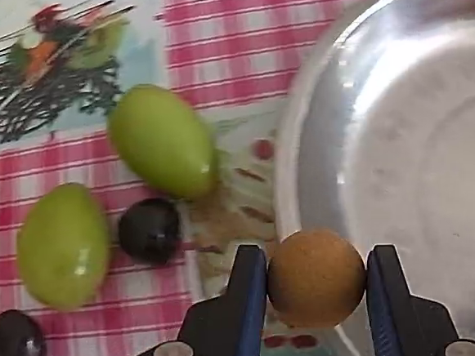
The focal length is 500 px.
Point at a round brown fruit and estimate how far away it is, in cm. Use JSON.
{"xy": [315, 278], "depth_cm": 11.2}
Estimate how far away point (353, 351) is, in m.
0.15
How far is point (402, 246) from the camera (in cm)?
20.4
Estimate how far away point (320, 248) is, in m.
0.12
